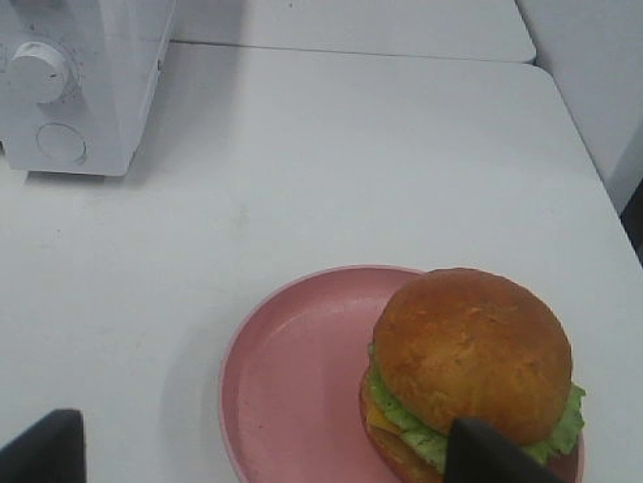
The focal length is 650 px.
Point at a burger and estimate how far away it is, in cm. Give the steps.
Position in the image: (468, 373)
Edge pixels: (361, 410), (567, 341)
Size in the image = sqrt((567 - 361)^2 + (410 - 341)^2) = 217 px
True size: about 11.5 cm
Depth = focal length * true size / size in the image = 650 * 11.5 / 217 = 34.4 cm
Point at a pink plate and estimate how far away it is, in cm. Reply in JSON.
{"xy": [292, 404], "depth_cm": 39.8}
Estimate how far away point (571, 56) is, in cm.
63.1
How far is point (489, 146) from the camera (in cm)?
58.3
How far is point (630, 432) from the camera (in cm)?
40.0
